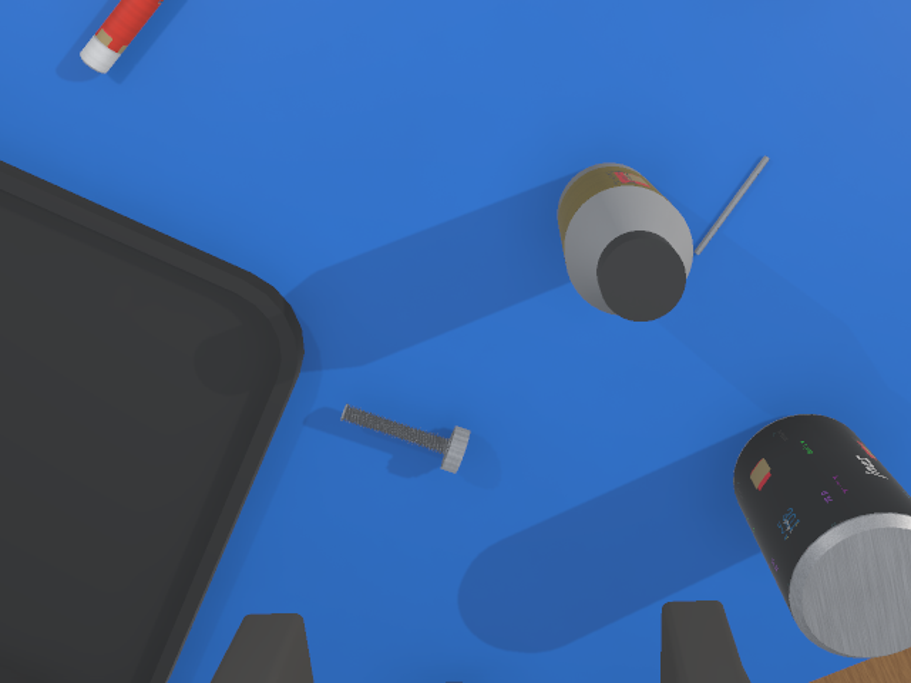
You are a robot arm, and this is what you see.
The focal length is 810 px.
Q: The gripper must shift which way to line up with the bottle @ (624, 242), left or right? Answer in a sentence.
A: The bottle @ (624, 242) is positioned to the gripper's right.
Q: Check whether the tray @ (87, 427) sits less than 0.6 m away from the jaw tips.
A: yes
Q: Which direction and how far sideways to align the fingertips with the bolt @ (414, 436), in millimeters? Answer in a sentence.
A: The left-right offset of the bolt @ (414, 436) with respect to the end effector is 58 mm to the left.
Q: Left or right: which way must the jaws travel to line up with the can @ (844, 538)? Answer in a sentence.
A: In this image, the can @ (844, 538) sits on the gripper's right.
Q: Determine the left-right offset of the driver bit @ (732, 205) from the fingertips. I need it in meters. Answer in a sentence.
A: Seen from the wrist camera, the driver bit @ (732, 205) is offset from the fingertips by 0.102 m to the right.
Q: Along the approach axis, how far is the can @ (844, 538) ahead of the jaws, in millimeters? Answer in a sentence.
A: Depth-wise, along the approach, the can @ (844, 538) lies in front of the fingers by 202 mm.
